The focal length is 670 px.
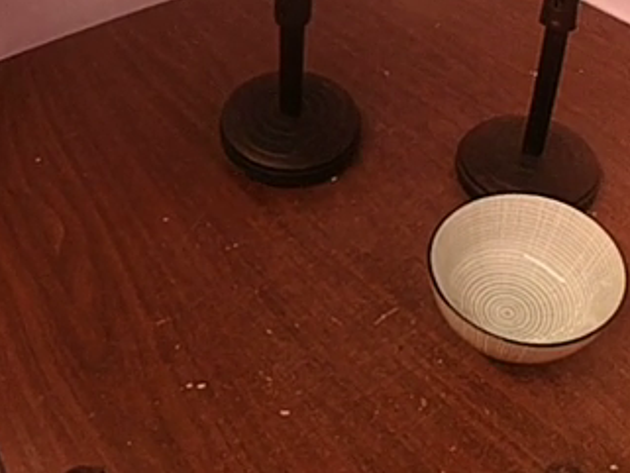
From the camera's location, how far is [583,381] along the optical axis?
14.16 inches

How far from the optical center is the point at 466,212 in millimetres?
382

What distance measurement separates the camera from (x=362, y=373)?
375 mm

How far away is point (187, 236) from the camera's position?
45.5 centimetres

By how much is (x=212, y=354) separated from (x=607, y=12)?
24.07 inches

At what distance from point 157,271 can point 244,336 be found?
3.18 inches

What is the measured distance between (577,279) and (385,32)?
0.367 metres

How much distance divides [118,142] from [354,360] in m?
0.282

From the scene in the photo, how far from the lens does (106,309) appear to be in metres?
0.411

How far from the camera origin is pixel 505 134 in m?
0.494

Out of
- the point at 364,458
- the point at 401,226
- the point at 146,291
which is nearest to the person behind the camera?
the point at 364,458

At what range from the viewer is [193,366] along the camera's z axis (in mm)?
381

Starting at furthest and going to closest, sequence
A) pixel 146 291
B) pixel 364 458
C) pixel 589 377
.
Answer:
pixel 146 291 → pixel 589 377 → pixel 364 458

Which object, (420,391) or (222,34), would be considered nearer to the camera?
(420,391)

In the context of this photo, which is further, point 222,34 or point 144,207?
point 222,34

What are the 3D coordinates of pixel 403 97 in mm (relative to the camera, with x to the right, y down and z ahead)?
(77, -120, 564)

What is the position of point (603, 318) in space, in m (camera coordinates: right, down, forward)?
(0.150, 0.046, 0.326)

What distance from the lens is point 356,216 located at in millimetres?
465

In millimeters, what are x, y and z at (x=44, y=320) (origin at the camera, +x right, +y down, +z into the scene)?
(-173, 58, 405)

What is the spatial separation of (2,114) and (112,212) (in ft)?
0.643

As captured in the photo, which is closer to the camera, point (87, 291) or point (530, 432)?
point (530, 432)

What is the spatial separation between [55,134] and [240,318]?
10.45 inches

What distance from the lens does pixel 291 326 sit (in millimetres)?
399
